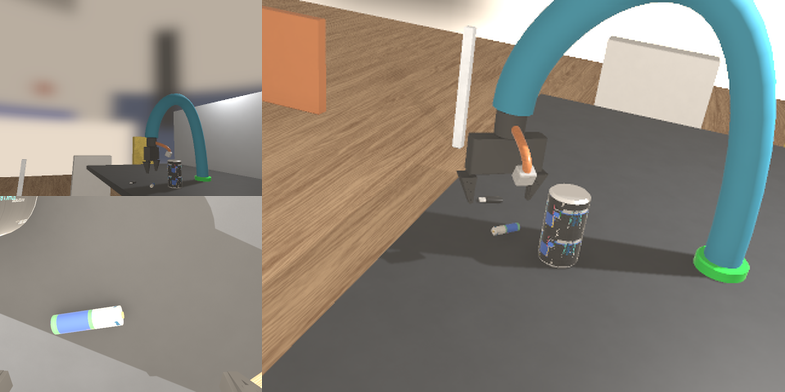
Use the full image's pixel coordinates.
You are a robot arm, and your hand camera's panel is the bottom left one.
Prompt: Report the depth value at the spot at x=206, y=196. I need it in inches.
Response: 5.0 in

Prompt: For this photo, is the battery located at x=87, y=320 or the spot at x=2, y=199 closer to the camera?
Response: the spot at x=2, y=199

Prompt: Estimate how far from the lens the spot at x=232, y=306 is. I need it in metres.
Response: 0.160 m

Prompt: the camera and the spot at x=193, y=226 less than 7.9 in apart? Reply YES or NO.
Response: YES

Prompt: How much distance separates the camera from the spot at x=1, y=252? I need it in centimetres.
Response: 14.1 cm

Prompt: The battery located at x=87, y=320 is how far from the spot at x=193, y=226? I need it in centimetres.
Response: 9.3 cm

